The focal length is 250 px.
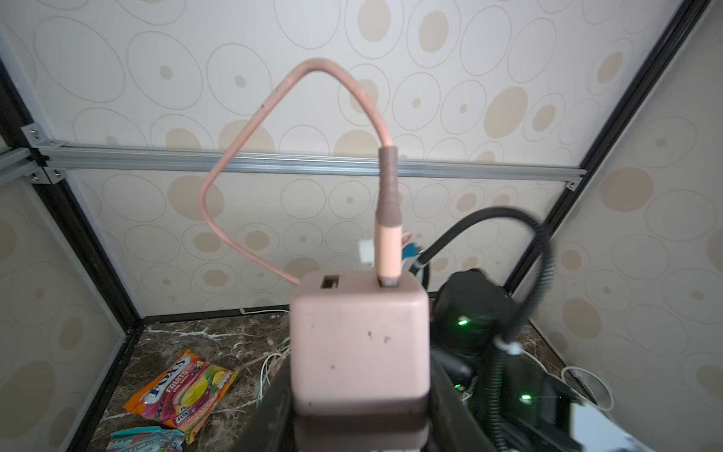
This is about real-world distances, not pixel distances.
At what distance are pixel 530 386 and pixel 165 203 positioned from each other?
66.5 centimetres

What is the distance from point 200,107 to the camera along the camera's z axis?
1.473 ft

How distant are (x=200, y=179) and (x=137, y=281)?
1.053 ft

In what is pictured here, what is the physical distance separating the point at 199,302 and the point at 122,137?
0.43 m

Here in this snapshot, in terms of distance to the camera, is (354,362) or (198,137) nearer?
(354,362)

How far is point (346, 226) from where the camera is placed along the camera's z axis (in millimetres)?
671

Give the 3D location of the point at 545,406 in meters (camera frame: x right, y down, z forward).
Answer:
(0.170, 0.152, 0.228)

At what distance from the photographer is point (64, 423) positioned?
1.597 ft

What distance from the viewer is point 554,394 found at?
0.780 feet

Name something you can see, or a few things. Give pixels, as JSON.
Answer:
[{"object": "pink cable", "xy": [250, 129]}]

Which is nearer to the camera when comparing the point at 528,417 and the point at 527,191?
the point at 528,417

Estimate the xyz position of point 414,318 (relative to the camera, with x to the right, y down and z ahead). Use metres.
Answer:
(0.016, 0.024, 0.071)

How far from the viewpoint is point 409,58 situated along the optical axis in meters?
0.47

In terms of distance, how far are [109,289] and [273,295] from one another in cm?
36.6

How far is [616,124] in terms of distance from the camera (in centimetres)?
63.1

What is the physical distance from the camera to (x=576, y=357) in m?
0.75

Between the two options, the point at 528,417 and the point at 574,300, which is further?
the point at 574,300

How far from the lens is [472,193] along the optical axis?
27.21 inches
